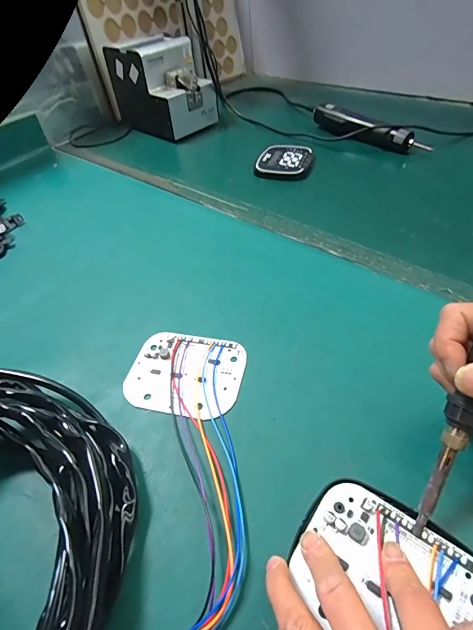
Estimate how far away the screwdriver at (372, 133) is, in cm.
63.5
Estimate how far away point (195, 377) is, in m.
0.32
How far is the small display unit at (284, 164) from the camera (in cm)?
59.8
